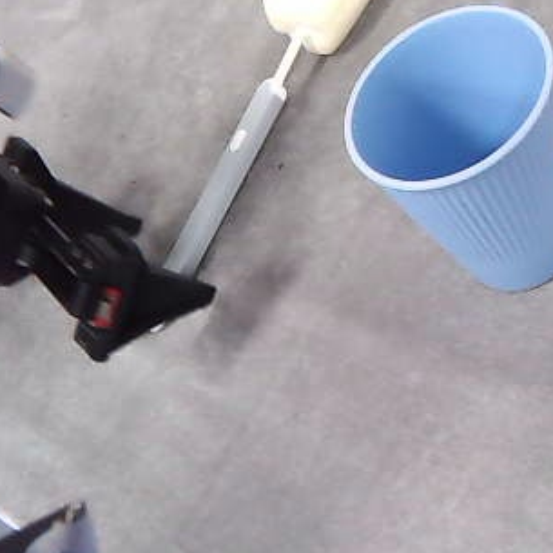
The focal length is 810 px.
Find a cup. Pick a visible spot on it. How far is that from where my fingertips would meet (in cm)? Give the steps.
Where the fingertips would meet: at (381, 525), depth ≈ 13.4 cm
Cup: at (466, 144), depth ≈ 37.5 cm
Ahead = object depth - fingertip depth = 37.5 - 13.4 = 24.1 cm
Right of the fingertips ≈ 3.9 cm
Down from the fingertips ≈ -12.8 cm
Straight-line distance = sqrt(ahead^2 + right^2 + down^2) = sqrt(24.1^2 + 3.9^2 + (-12.8)^2) = 27.6 cm
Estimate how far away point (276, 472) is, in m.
0.403
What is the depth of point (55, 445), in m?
0.472
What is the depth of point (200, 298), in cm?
42.6
